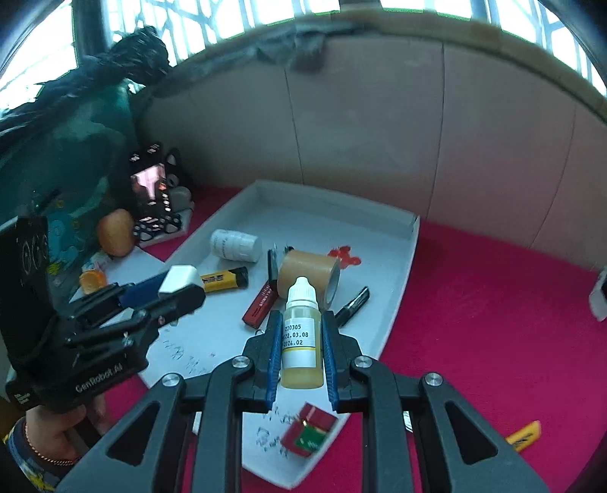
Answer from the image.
Q1. Is the stand near (152, 190) more in the foreground than the white pill bottle near (236, 245)? Return JSON.
A1. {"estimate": false}

Q2. I want to know how far the red lighter near (262, 303) is from the black pen near (353, 302). Answer in cm. Return JSON.
A2. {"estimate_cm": 9.2}

Q3. Which of the yellow lighter near (224, 281) and the black pen near (353, 302) is at the front, depth-wise? Return JSON.
A3. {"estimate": "black pen"}

